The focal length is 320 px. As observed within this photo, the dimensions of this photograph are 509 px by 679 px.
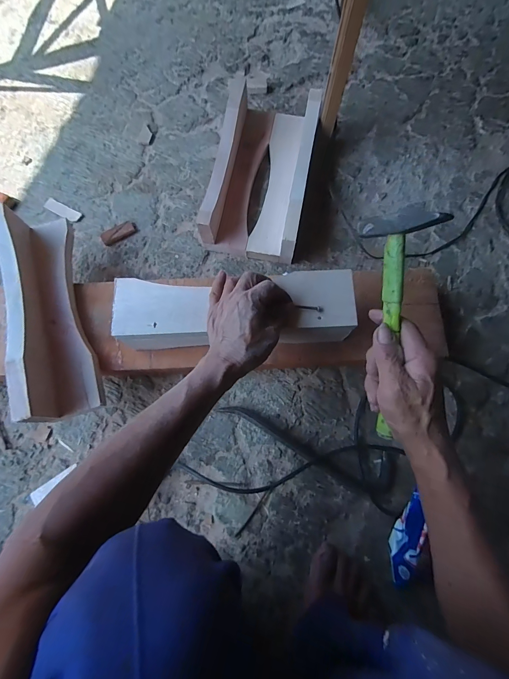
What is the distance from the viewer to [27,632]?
0.198 meters

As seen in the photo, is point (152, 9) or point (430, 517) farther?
point (152, 9)

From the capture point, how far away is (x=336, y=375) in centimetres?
56.4

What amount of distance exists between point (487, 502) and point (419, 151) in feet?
2.224

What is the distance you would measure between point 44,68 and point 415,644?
3.721 ft

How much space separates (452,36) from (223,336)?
94.0 cm

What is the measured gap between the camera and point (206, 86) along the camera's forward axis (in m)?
0.722

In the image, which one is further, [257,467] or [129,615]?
[257,467]

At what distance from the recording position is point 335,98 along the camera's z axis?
1.834 feet

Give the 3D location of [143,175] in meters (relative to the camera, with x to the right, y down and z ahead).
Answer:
(-0.231, -0.340, 0.669)

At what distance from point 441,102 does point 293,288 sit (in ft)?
2.051

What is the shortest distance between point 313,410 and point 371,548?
0.727ft

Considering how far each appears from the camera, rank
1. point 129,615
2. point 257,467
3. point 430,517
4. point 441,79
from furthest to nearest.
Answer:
point 441,79
point 257,467
point 430,517
point 129,615

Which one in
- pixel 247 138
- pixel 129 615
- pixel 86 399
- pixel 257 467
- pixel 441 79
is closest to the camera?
pixel 129 615

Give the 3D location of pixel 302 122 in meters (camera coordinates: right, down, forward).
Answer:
(0.094, -0.425, 0.630)

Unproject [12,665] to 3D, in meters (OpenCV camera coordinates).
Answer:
(-0.140, 0.188, 0.185)

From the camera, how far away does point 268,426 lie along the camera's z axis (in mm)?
543

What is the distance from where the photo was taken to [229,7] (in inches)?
30.56

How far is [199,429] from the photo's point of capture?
0.545 m

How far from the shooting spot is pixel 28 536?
0.247m

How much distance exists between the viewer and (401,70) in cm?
72.7

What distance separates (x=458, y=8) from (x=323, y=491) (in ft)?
3.693

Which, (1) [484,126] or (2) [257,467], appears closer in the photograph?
(2) [257,467]
